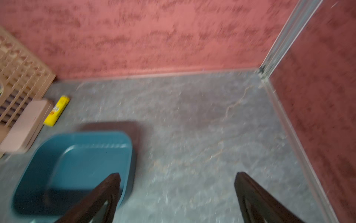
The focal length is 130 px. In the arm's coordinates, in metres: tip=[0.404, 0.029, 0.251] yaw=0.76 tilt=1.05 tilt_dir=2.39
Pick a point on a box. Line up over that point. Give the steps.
Box: at (83, 158)
Where the gripper would land: (186, 192)
Error right in the picture ≈ -0.282 m
Error up in the picture ≈ 0.073 m
Picture right, in the arm's axes = (cos(yaw), sin(yaw)) = (cos(0.76), sin(0.76)) = (0.725, 0.689)
Picture up, in the arm's axes = (-sin(yaw), cos(yaw)) = (-0.689, 0.725)
Move = error right * picture right + error up * picture up = -0.282 * (0.725, 0.689) + 0.073 * (-0.689, 0.725) = (-0.255, -0.141) m
Goal = tip + move = (0.404, 0.029) + (-0.255, -0.141) = (0.149, -0.112) m
Length of the move = sqrt((-0.255)^2 + (-0.141)^2) = 0.291 m
Lined up already (within 0.02 m)? 0.291 >= 0.02, so no
